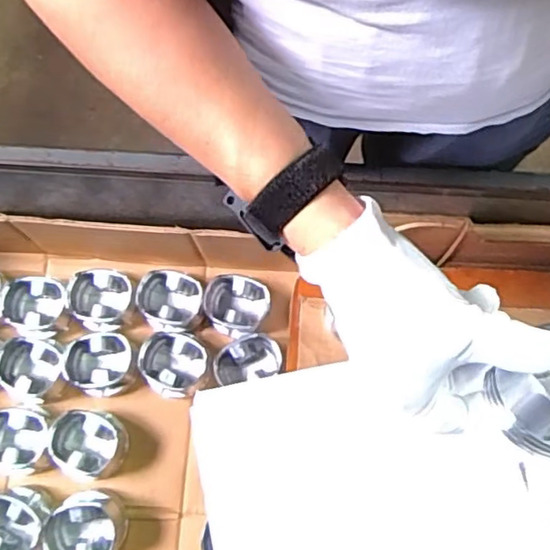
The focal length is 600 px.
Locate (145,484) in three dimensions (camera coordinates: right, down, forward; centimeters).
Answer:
(-14.2, 23.1, 66.7)

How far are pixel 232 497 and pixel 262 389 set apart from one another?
0.111 meters

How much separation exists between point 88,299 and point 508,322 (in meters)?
0.538

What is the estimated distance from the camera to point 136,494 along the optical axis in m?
0.663

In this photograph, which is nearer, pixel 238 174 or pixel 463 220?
pixel 238 174

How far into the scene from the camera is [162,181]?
571 millimetres

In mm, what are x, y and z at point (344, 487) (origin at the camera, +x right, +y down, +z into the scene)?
(70, 213, 600)

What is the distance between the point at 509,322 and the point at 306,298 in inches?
14.40

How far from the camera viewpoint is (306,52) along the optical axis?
350mm

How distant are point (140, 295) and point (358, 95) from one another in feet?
1.358

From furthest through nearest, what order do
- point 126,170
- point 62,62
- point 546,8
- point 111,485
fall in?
point 62,62
point 111,485
point 126,170
point 546,8

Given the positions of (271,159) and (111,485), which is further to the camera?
(111,485)

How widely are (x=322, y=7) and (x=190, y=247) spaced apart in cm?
40.3

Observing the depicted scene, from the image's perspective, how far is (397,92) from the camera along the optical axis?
35.6cm

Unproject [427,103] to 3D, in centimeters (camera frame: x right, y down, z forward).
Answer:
(9.2, -10.4, 36.2)

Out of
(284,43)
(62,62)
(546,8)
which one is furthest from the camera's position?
(62,62)

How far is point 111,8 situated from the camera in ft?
0.980

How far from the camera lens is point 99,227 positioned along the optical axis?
65.2 cm

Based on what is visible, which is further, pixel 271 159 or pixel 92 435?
pixel 92 435

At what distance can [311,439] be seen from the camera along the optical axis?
61.6 centimetres

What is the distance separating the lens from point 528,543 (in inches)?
21.36

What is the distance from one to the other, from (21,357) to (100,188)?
0.250 metres

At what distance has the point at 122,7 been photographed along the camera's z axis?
300mm
